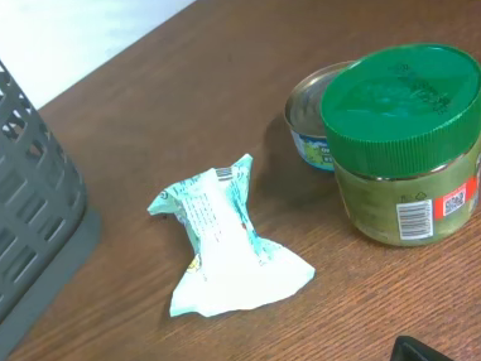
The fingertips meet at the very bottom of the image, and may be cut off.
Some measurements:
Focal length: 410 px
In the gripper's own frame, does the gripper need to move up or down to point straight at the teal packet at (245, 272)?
Down.
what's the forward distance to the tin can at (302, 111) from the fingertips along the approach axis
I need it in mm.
216mm.
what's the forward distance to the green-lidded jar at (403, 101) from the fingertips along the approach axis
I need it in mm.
112mm.
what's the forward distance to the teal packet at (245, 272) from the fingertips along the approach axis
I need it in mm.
118mm.
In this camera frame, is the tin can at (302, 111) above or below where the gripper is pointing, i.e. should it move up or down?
Up.
